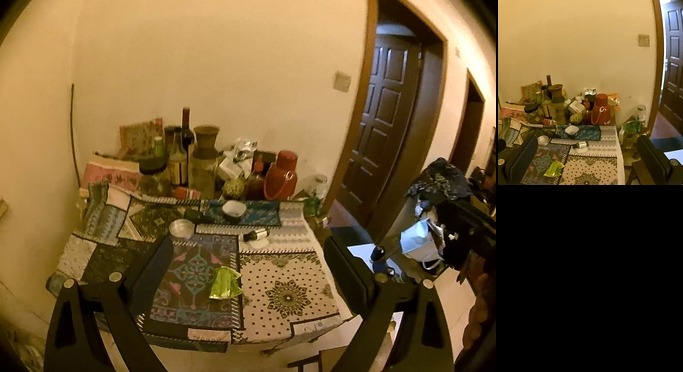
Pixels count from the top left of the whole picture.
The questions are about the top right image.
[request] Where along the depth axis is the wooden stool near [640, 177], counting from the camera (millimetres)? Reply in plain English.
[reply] Measured from the camera, the wooden stool near [640, 177] is 548 mm away.
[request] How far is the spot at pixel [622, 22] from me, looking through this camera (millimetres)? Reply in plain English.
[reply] From the viewpoint of this photo, the spot at pixel [622, 22] is 704 mm away.
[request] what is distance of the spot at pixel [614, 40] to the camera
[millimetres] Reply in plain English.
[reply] The range from the camera to the spot at pixel [614, 40] is 760 mm.
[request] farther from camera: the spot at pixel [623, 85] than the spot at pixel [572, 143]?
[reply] yes
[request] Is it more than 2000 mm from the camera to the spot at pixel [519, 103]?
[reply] no
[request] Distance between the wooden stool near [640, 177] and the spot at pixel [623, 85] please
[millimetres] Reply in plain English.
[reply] Measured point to point, the wooden stool near [640, 177] and the spot at pixel [623, 85] are 649 mm apart.
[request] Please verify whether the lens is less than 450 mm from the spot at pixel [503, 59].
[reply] no
